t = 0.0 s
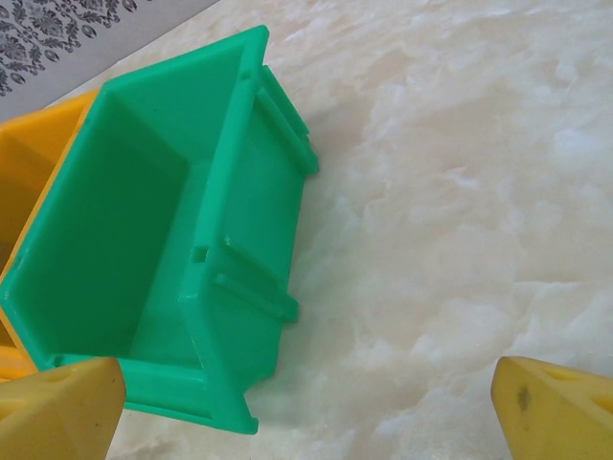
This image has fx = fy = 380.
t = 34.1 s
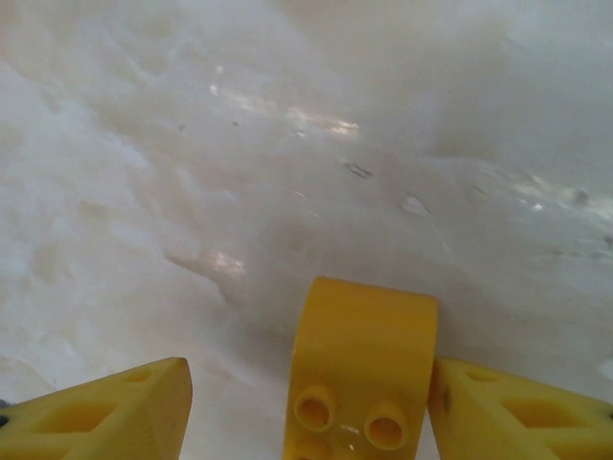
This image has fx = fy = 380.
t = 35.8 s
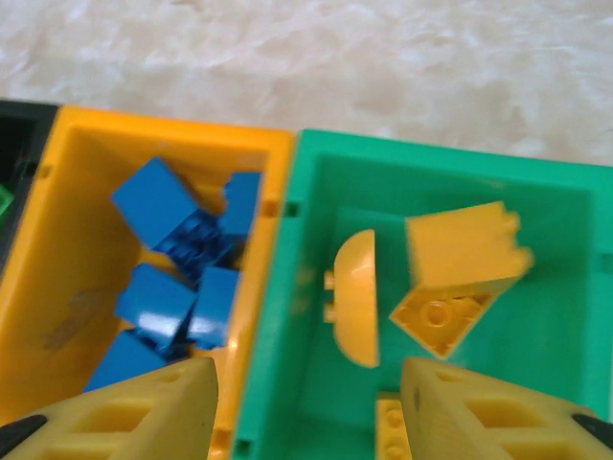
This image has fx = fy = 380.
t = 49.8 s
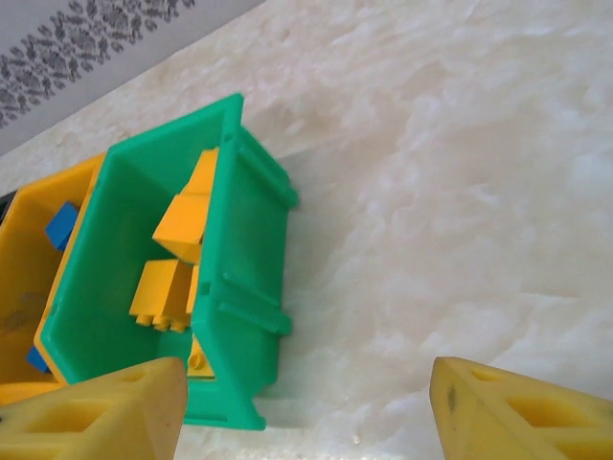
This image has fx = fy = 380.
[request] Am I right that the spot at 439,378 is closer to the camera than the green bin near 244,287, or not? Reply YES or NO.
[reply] YES
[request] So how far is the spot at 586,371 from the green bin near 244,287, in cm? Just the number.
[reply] 15.4
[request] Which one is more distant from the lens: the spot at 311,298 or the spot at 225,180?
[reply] spot at 311,298
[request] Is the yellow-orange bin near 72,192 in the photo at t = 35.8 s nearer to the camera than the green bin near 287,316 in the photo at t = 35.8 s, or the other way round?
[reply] green bin
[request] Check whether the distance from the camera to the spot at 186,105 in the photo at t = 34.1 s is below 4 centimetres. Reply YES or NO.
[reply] NO
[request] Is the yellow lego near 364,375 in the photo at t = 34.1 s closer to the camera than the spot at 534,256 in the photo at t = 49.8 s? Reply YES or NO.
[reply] YES
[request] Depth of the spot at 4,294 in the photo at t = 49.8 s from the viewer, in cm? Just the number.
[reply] 29.4
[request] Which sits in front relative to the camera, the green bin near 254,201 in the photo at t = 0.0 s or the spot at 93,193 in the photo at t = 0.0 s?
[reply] green bin near 254,201 in the photo at t = 0.0 s
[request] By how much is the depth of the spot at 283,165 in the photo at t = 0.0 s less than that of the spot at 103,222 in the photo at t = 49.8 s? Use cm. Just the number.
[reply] 4.6
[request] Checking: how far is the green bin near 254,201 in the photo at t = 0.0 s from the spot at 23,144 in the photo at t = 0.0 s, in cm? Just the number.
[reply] 23.1
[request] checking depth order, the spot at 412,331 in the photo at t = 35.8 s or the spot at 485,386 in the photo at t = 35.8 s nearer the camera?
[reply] spot at 485,386 in the photo at t = 35.8 s
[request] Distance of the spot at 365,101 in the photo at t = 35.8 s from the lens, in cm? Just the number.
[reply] 23.8
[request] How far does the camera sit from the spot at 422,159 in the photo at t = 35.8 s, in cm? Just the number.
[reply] 14.3
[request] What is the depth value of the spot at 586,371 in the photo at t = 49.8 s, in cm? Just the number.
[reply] 15.5
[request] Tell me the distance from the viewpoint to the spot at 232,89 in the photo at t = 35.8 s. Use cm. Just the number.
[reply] 25.8
